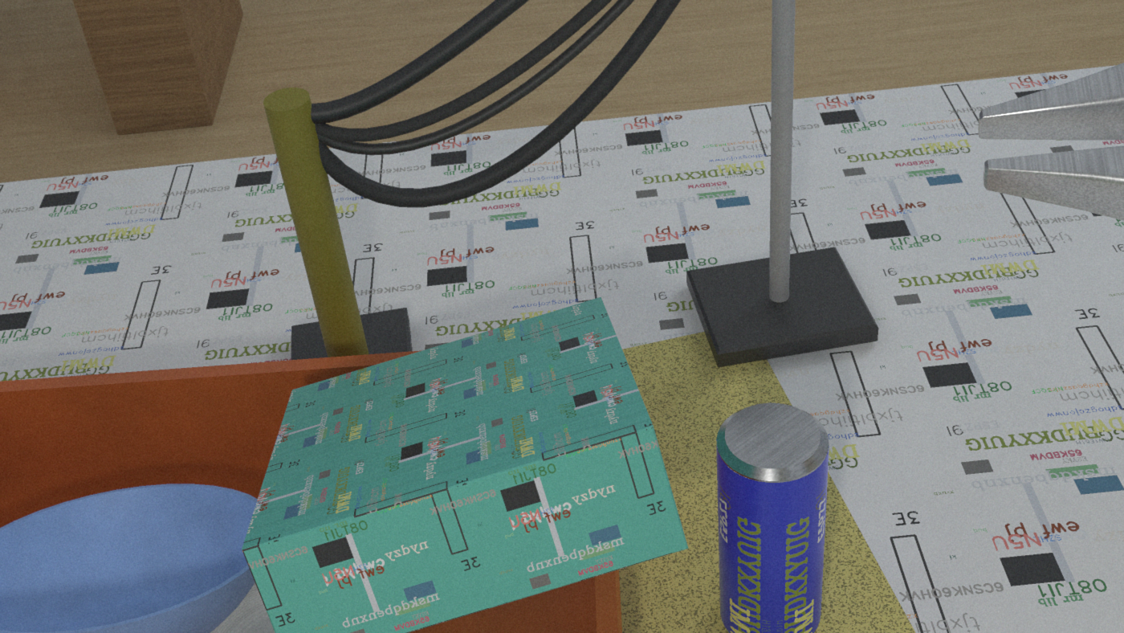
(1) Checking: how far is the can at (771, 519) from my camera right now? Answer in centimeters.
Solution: 64.8 centimeters
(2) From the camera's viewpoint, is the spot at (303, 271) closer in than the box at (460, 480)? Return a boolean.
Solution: false
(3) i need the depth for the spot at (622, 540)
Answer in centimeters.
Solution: 57.9 centimeters
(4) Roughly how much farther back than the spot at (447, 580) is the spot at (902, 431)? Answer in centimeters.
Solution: 25.6 centimeters
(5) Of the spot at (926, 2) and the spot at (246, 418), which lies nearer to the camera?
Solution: the spot at (246, 418)
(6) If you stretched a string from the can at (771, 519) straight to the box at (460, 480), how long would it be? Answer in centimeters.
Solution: 16.4 centimeters
